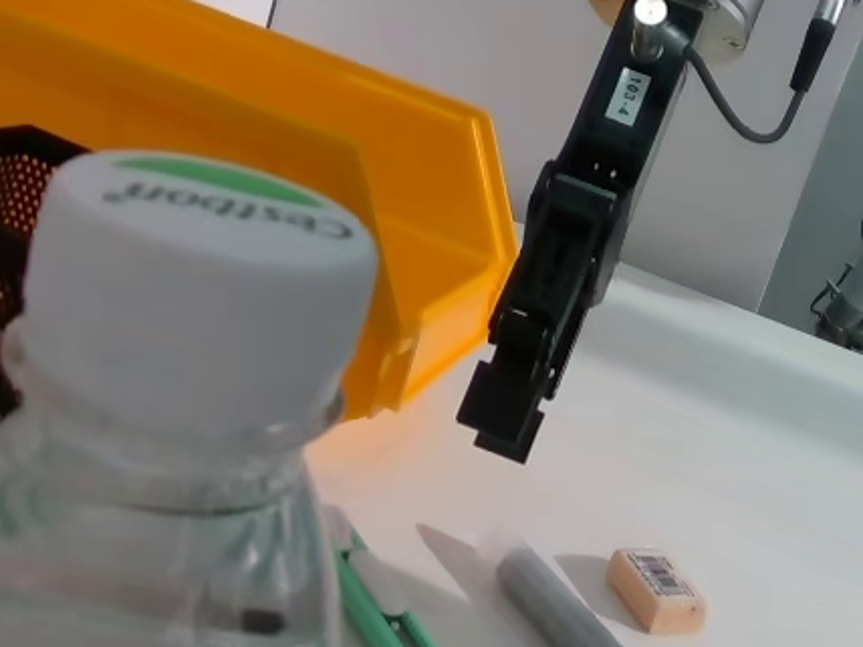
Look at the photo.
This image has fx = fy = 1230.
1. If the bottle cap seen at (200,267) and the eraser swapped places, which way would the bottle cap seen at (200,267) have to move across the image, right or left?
right
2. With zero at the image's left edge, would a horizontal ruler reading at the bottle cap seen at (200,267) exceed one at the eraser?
no
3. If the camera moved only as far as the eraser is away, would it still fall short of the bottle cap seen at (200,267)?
no
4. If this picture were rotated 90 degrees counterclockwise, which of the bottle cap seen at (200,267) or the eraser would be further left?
the bottle cap
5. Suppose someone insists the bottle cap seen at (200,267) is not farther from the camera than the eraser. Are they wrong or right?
right
